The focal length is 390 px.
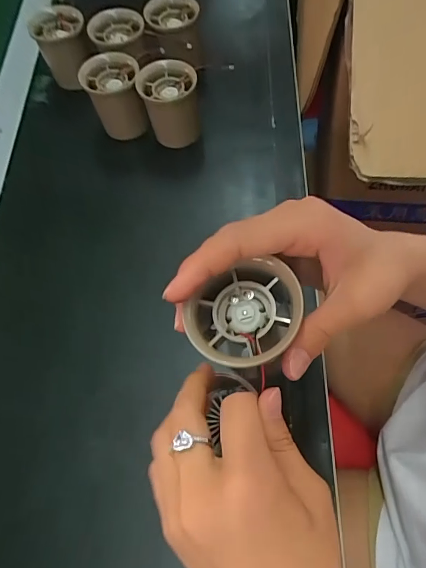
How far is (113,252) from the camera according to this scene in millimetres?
424

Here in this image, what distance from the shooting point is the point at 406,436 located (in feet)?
1.141

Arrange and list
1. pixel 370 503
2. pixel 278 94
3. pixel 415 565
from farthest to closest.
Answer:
pixel 278 94
pixel 370 503
pixel 415 565

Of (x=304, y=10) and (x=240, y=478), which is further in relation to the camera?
(x=304, y=10)

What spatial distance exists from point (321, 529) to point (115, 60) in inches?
18.03

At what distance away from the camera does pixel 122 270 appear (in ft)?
1.397

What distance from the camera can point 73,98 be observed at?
51.1 cm

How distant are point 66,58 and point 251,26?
0.729ft

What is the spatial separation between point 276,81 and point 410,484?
0.452m

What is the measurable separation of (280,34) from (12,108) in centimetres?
32.1

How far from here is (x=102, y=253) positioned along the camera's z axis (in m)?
0.424

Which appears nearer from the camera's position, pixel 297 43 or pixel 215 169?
pixel 215 169

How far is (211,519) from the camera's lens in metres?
0.133

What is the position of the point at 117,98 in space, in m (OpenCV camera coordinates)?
(-0.084, -0.167, 0.437)

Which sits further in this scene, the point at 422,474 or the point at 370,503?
the point at 370,503

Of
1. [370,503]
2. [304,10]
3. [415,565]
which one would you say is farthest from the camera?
[304,10]

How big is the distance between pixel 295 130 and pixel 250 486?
39.6 cm

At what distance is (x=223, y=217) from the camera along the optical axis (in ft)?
1.371

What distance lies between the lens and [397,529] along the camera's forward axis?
33.1 cm

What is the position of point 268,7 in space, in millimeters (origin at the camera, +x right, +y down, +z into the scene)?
(78, -329, 562)

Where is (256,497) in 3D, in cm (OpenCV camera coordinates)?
(1.7, 8.1, 13.3)

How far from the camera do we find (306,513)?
0.452ft

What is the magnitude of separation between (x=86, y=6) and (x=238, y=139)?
353 millimetres
